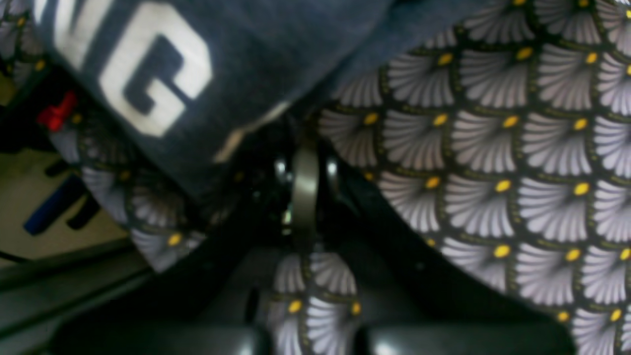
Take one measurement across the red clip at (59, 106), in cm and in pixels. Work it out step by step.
Real size ≈ 2.0 cm
Edge pixels: (46, 127), (70, 90)
Size in the image = √((70 − 46)² + (127 − 90)²) = 44 px
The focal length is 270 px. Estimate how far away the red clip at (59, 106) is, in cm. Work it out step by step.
Distance = focal length × real size ÷ size in the image = 270 × 2.0 ÷ 44 = 12.3 cm
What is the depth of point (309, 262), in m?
0.12
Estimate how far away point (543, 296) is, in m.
0.11
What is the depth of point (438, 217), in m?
0.11
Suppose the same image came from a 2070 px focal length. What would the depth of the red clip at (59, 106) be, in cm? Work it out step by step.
Distance = focal length × real size ÷ size in the image = 2070 × 2.0 ÷ 44 = 94.1 cm
